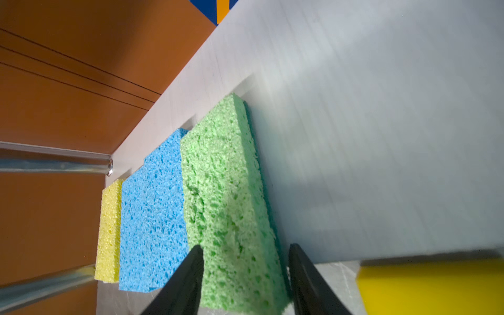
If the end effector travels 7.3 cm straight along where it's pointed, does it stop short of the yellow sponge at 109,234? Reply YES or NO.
YES.

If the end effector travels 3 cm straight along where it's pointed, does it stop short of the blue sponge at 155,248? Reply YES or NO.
YES.

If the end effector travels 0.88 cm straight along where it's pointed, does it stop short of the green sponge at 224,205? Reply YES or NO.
YES.

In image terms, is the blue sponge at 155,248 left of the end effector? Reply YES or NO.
YES.

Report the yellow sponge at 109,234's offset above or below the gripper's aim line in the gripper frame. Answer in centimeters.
11.6 cm down.

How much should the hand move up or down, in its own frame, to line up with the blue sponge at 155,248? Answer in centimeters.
5.9 cm down.

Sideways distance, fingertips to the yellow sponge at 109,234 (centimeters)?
18.6 cm left.

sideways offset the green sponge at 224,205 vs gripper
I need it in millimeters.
12 mm left.

